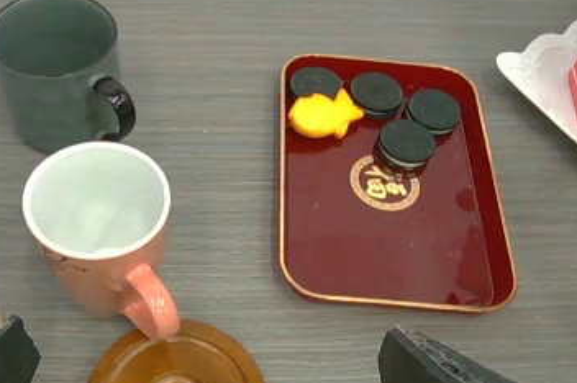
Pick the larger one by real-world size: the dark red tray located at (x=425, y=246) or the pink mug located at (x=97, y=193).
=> dark red tray
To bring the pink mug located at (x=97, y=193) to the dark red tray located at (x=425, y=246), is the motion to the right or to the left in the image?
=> right
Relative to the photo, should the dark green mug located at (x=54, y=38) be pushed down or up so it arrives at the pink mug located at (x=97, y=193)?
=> down
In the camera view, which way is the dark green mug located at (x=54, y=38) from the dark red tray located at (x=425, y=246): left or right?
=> left
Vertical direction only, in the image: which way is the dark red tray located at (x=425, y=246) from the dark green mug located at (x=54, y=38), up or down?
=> down
